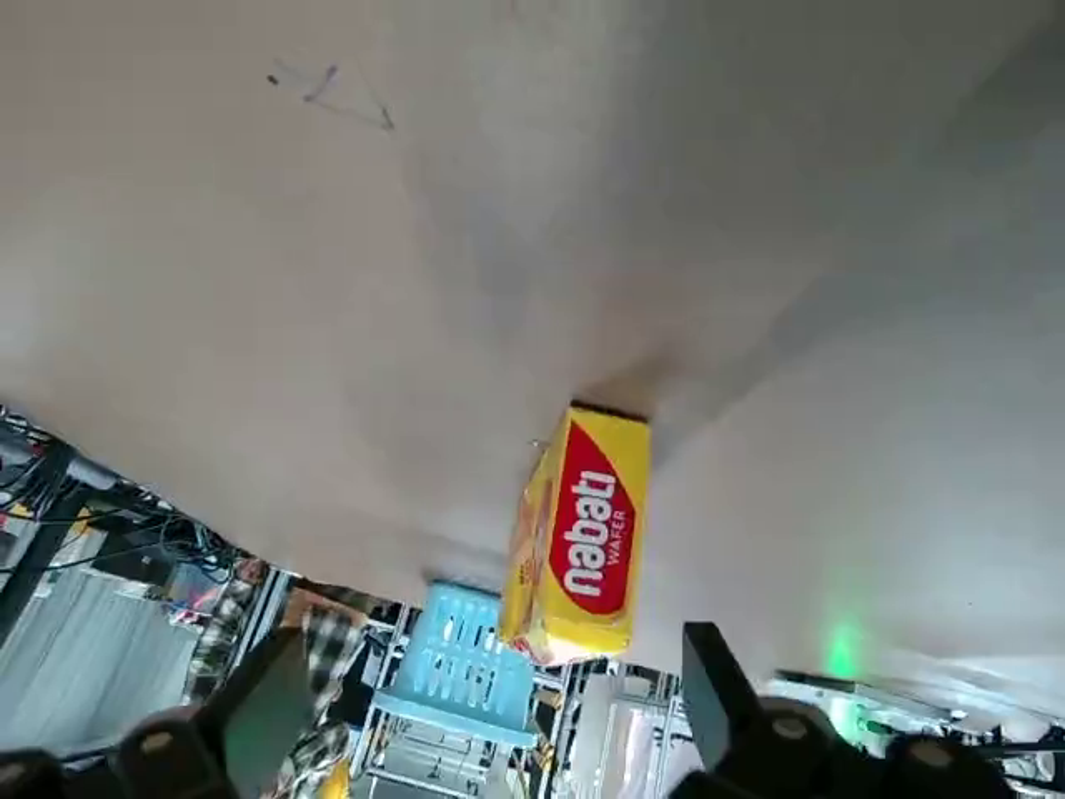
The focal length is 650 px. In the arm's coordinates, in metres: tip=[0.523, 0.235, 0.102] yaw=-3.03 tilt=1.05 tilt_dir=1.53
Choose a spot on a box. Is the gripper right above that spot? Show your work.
Box: at (584, 536)
Spot straight below the gripper: (593, 284)
Offset right in the image ≈ 0.016 m
Offset up in the image ≈ -0.082 m
Image right, in the arm's axes = (cos(yaw), sin(yaw)) = (cos(-3.03), sin(-3.03)) = (-0.994, -0.111)
Image up, in the arm's axes = (-sin(yaw), cos(yaw)) = (0.111, -0.994)
Move = offset right × image right + offset up × image up = 0.016 × (-0.994, -0.111) + (-0.082) × (0.111, -0.994) = (-0.025, 0.080) m
Target = tip + move = (0.523, 0.235) + (-0.025, 0.080) = (0.498, 0.315) m
Length of the move = √((-0.025)² + 0.080²) = 0.084 m
Lined up (within 0.02 m)? 0.084 ≥ 0.02, so no
